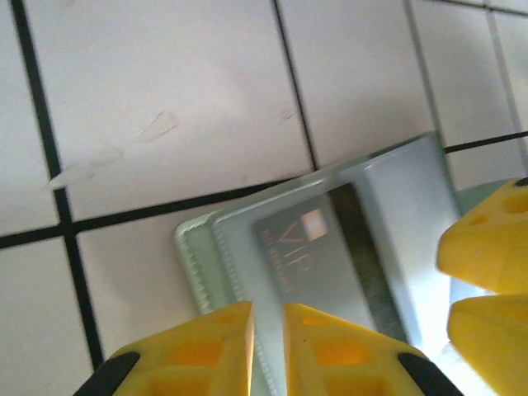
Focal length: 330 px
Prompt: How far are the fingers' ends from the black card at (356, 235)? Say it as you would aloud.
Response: six centimetres

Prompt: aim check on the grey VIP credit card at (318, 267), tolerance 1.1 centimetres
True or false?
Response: false

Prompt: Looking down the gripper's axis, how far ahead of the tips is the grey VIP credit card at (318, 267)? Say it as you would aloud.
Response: four centimetres

